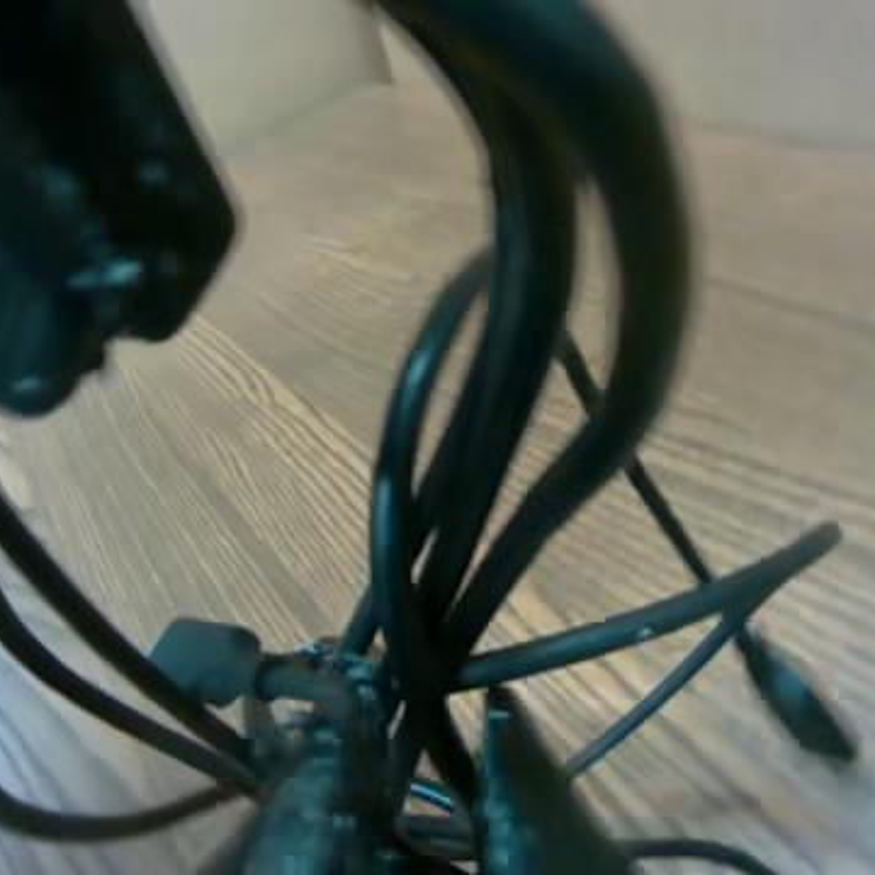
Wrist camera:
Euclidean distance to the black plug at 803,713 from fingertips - 19.9 centimetres
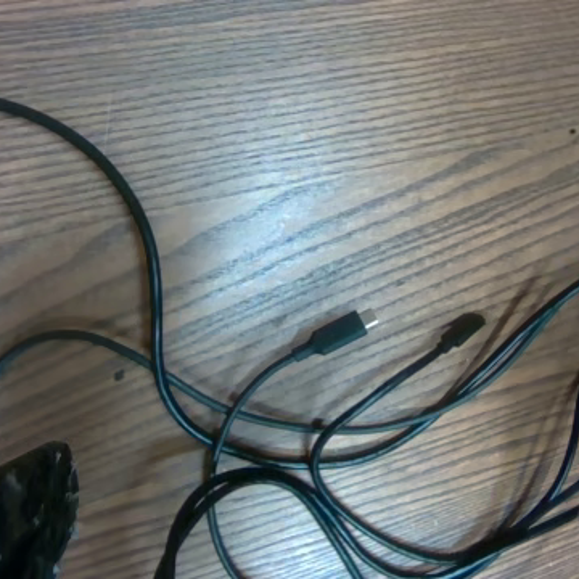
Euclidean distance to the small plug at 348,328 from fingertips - 16.1 centimetres
